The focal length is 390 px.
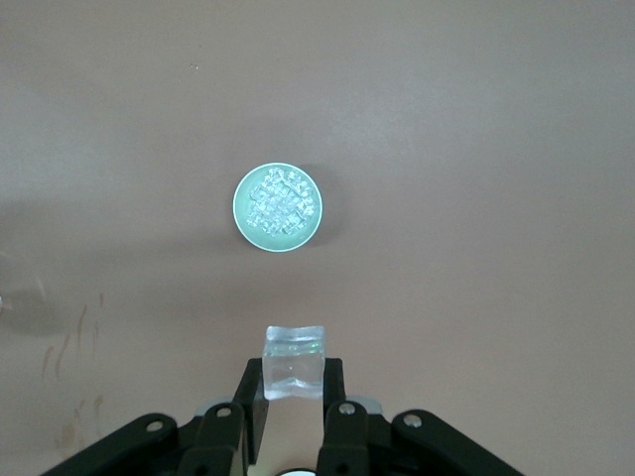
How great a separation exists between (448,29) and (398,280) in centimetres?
39.6

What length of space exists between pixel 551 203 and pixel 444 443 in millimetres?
634

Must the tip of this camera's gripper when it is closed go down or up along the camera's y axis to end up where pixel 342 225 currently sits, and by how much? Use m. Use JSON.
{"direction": "up", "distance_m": 0.083}

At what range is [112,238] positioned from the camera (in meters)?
0.638

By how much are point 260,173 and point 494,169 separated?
370 millimetres

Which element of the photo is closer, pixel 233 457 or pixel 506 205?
pixel 233 457

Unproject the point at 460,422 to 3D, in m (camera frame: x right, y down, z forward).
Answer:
(0.258, 0.336, 0.697)

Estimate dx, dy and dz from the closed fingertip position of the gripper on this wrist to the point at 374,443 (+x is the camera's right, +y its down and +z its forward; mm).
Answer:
(26, -3, -57)

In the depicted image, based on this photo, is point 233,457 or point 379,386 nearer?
point 233,457

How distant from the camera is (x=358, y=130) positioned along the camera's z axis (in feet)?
1.974

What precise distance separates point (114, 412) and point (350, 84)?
707mm

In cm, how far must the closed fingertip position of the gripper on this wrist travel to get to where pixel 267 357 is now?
2.1

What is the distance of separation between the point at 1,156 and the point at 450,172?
72.3 centimetres

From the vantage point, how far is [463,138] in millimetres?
602

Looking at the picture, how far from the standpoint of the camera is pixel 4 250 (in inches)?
25.35

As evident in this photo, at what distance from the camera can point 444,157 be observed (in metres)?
0.608

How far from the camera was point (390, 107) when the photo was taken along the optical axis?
0.595 metres

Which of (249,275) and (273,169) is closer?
(273,169)

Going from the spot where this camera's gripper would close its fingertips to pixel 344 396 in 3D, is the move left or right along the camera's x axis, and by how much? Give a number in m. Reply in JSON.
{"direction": "right", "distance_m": 0.019}

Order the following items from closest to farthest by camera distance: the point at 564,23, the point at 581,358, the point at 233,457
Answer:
the point at 233,457, the point at 564,23, the point at 581,358

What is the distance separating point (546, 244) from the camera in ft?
2.074

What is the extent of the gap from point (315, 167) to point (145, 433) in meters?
0.538

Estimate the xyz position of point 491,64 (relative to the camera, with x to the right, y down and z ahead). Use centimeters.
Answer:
(26.2, -26.7, 58.1)

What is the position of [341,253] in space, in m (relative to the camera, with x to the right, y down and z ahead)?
(0.036, 0.023, 0.638)

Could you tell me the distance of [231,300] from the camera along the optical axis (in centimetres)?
65.6

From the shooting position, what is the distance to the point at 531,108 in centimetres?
59.2

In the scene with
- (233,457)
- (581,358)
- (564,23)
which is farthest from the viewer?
(581,358)
